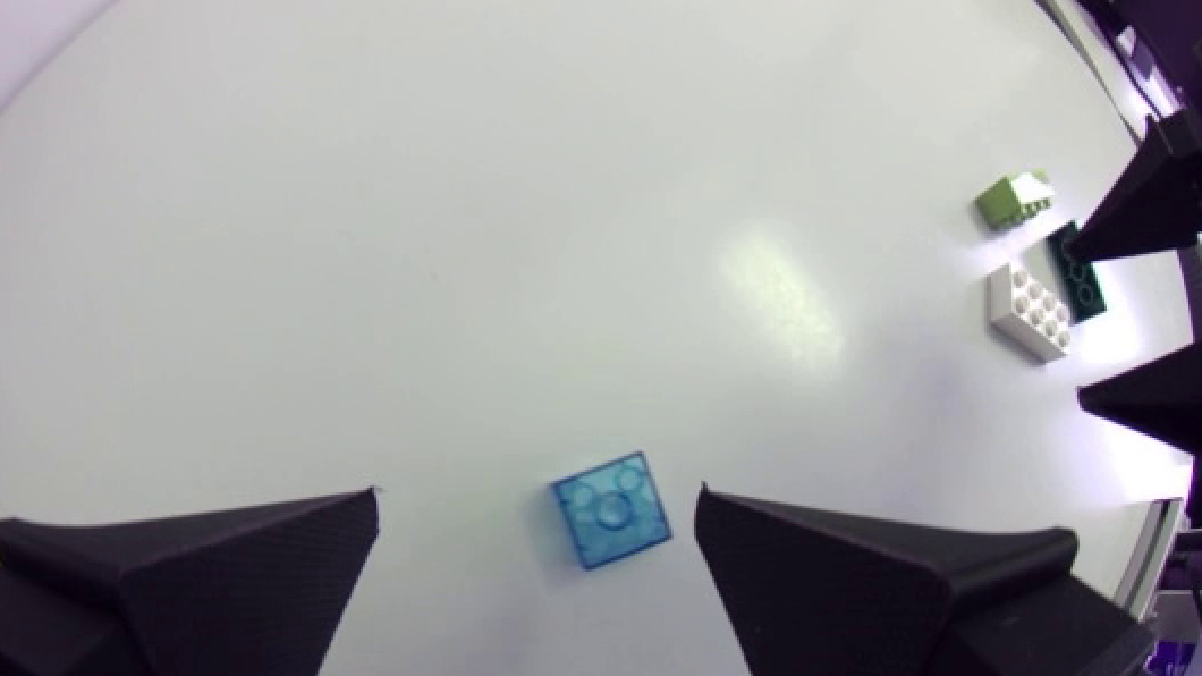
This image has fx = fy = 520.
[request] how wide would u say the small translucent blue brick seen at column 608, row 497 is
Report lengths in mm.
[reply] Around 30 mm across.
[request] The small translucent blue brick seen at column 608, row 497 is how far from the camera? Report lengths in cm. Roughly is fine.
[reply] Roughly 16 cm.
